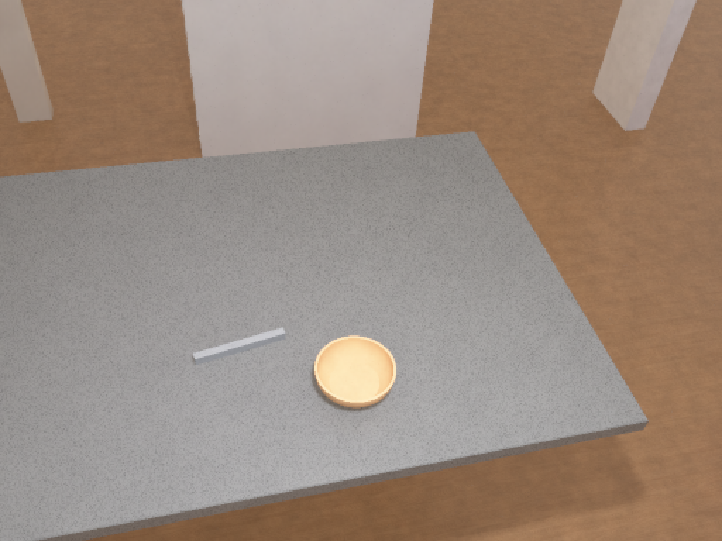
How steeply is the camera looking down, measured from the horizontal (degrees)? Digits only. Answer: 45
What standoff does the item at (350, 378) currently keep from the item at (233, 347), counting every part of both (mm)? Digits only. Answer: 86
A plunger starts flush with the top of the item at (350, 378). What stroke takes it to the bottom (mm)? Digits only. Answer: 38
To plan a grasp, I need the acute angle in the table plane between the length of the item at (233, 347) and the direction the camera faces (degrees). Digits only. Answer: 63
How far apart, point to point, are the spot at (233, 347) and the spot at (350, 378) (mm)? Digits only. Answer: 203
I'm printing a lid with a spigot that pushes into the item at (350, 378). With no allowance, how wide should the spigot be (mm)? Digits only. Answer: 123
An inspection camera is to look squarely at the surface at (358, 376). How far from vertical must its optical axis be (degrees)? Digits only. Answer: 0
